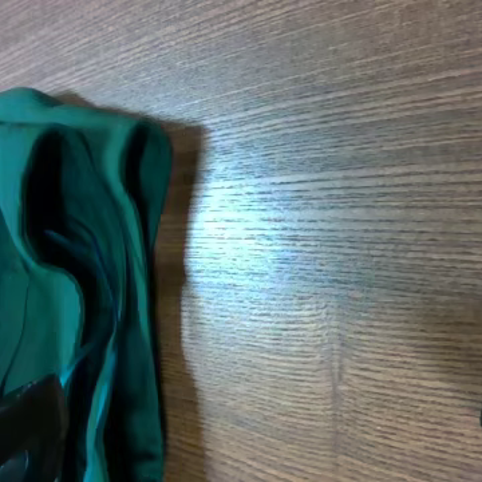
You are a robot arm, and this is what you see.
Is the green cloth at (x=31, y=174) still farther away than 50 mm along the line the tool tip is pointing? Yes
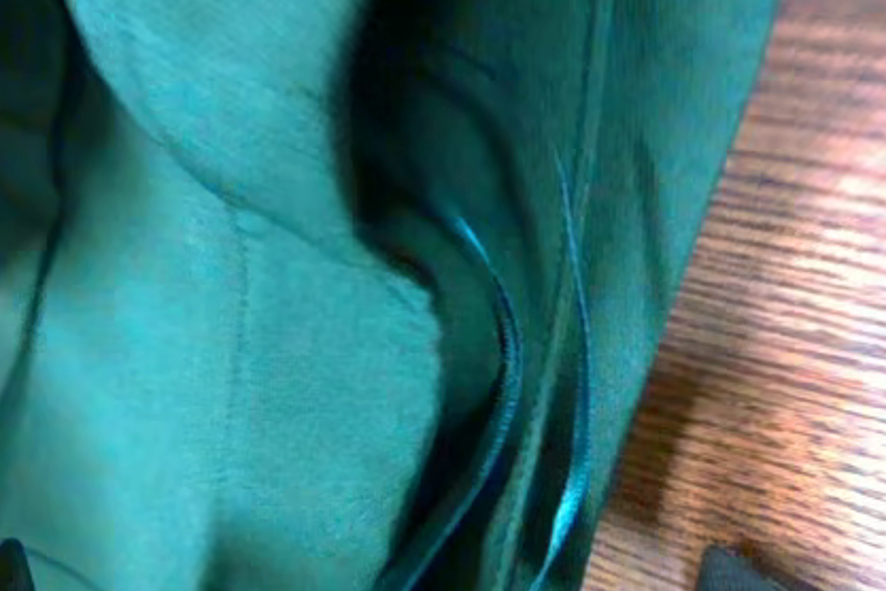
Is the green cloth at (x=185, y=366) still farther away than 20 mm along the line the tool tip is pointing? Yes
